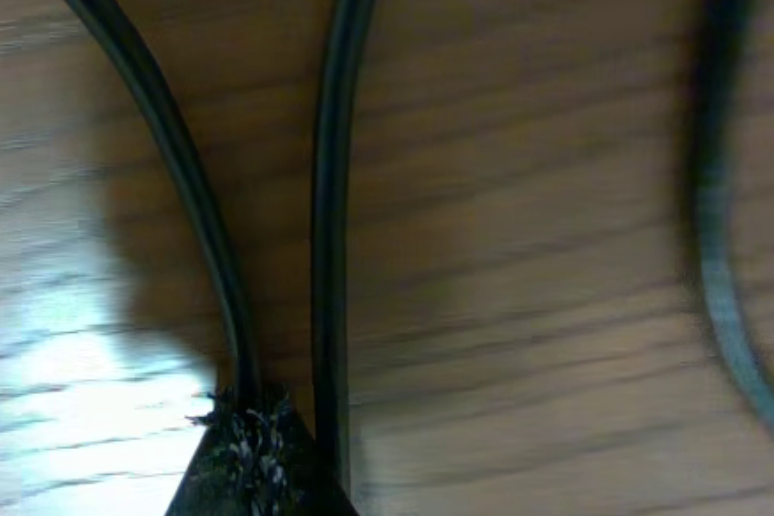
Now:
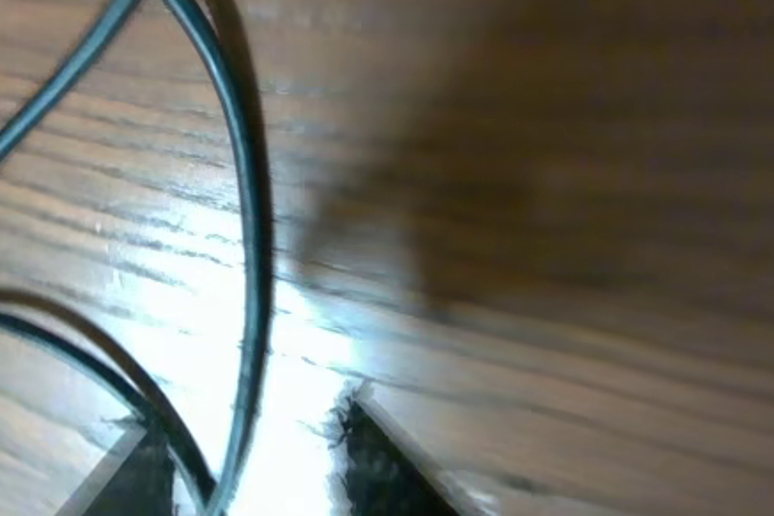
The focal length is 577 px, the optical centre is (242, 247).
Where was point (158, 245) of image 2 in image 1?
out of view
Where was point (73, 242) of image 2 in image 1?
out of view
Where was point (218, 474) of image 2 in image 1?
out of view
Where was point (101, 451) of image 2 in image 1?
out of view
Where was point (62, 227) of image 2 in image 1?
out of view
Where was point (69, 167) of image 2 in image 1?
out of view
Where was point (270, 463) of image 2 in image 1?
out of view
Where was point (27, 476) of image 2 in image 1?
out of view
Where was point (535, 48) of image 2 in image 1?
out of view
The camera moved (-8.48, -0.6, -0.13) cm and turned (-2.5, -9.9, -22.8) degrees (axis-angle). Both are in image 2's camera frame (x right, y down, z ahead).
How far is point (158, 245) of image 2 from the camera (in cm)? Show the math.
In image 1: out of view, so can't triangulate
Depth ≈ 12.5 cm
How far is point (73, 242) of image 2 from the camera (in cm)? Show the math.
In image 1: out of view, so can't triangulate
Depth ≈ 13.2 cm
